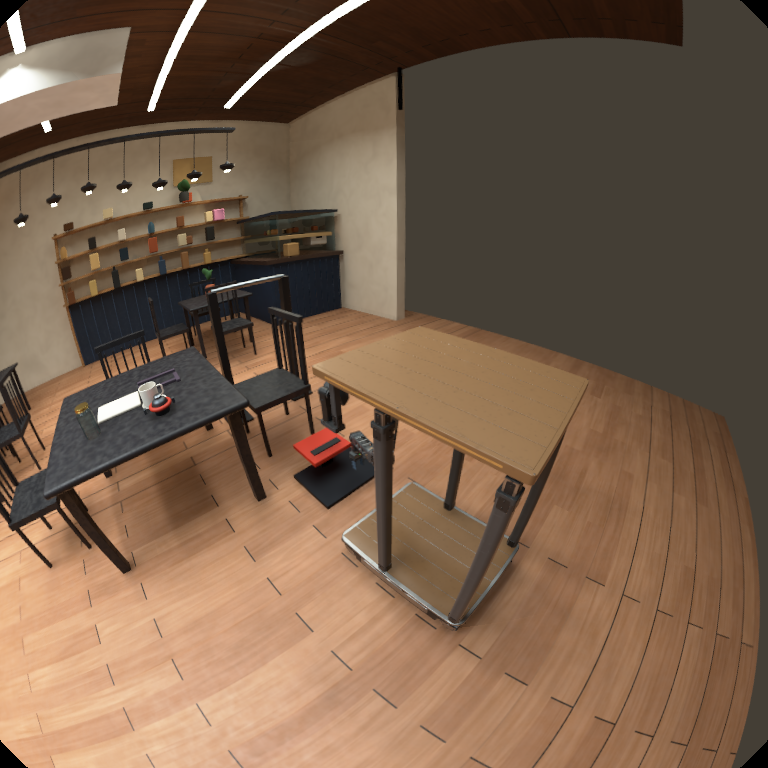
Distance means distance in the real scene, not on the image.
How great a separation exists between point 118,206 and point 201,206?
1.673m

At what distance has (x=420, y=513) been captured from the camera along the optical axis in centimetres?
160.0

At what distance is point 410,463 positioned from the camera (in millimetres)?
2161

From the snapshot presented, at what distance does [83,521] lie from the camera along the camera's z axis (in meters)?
0.954

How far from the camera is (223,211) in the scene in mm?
4762

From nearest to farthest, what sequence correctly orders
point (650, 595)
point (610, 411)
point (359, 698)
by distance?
point (359, 698) → point (650, 595) → point (610, 411)

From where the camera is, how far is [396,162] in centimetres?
391.4

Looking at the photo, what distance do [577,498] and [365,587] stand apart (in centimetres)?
147.1

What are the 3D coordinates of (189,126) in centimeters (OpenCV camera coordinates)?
(-366.4, -485.1, 371.8)

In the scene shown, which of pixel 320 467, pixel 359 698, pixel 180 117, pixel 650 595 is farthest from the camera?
pixel 180 117

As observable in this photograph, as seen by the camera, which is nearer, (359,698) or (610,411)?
(359,698)

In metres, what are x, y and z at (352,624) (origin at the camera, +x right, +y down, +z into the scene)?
(-0.144, 1.103, 1.151)

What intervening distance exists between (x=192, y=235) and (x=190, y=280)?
2.924ft

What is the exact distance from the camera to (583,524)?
5.106 feet

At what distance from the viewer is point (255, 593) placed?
4.109 feet

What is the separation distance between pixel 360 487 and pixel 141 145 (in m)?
6.581

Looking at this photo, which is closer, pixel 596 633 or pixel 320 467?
pixel 596 633

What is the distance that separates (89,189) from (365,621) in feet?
15.933

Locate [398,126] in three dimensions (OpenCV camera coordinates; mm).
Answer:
(218, -3877, 3647)

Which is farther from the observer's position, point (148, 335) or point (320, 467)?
point (148, 335)

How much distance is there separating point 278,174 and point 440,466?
6677 millimetres

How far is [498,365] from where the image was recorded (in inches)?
40.03

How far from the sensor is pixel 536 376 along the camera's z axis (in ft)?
3.097
